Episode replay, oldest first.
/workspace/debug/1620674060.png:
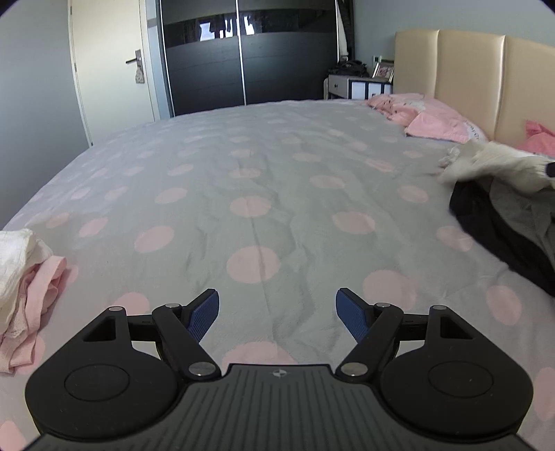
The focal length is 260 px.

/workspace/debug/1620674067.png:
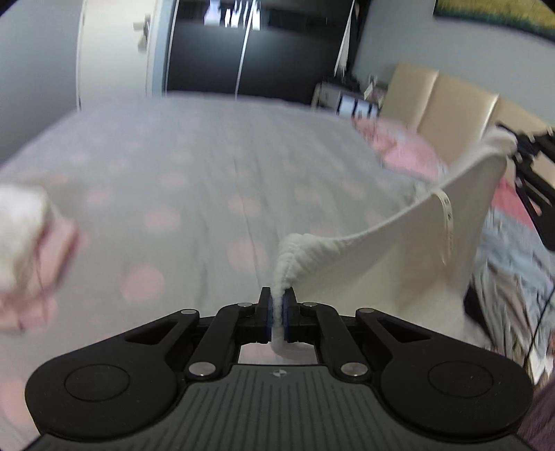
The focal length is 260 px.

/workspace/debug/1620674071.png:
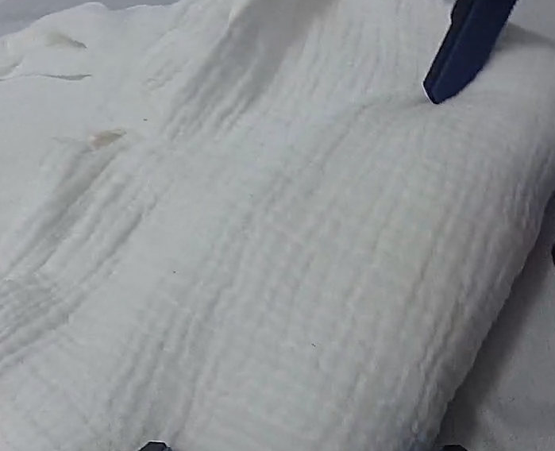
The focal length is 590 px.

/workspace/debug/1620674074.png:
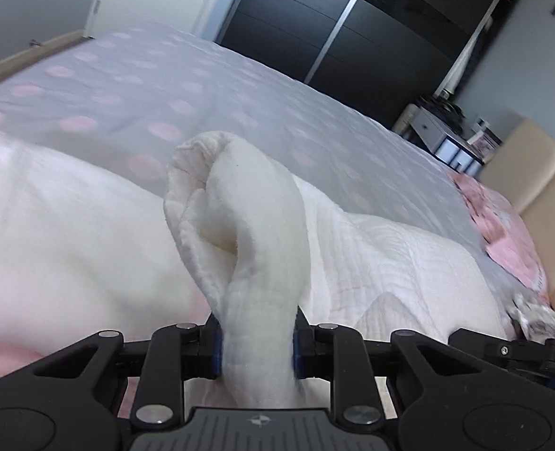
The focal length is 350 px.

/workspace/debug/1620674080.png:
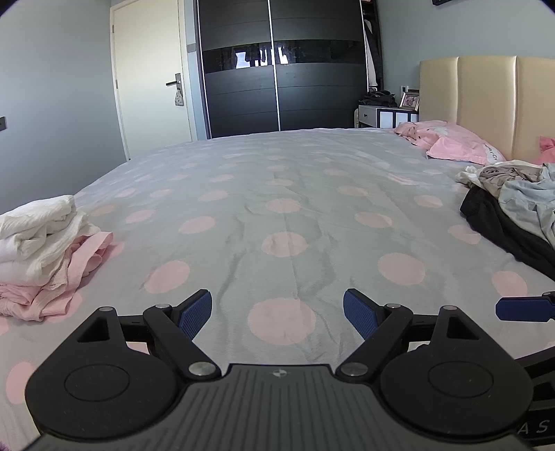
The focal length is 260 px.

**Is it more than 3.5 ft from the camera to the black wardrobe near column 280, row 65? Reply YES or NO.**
YES

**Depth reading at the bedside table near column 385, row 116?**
5 ft

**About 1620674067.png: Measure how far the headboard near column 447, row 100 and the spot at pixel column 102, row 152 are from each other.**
5 ft

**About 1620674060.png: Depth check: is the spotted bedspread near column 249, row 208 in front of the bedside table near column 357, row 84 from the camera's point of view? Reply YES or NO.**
YES

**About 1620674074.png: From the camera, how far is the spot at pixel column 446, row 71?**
7 ft

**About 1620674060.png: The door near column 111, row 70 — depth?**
5 ft

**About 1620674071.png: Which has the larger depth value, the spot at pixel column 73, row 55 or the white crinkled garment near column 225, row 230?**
the spot at pixel column 73, row 55

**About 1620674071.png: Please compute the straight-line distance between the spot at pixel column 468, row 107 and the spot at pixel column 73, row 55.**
1 ft

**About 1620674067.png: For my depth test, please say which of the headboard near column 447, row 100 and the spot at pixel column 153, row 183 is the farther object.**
the headboard near column 447, row 100

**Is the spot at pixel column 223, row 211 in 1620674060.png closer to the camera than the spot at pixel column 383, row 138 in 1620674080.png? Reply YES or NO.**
YES

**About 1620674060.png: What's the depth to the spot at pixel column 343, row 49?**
6 ft

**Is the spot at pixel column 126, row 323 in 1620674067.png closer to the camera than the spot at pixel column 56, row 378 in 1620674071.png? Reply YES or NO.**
NO

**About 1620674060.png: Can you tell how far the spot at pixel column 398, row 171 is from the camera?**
2 ft

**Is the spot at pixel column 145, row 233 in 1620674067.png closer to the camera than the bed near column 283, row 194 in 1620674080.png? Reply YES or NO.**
YES

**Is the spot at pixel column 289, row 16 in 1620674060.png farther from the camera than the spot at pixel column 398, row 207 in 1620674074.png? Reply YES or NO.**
YES

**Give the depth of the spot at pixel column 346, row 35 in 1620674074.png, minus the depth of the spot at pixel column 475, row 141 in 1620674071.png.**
6 ft

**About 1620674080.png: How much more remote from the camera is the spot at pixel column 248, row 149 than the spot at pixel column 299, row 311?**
3 ft

